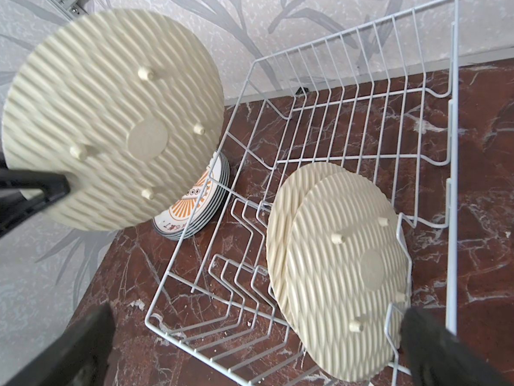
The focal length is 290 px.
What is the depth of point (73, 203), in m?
0.221
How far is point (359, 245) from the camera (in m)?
0.278
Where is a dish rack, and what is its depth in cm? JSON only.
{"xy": [368, 113], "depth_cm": 48.5}
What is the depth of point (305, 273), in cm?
25.0
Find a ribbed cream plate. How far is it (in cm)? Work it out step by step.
Location: (112, 116)
Opposite edges: (50, 170), (202, 44)
Size in the image = √((202 - 50)² + (170 - 44)²) = 197 px
Real size ≈ 14.1 cm
Distance = focal length × real size / size in the image = 290 × 14.1 / 197 = 20.8 cm
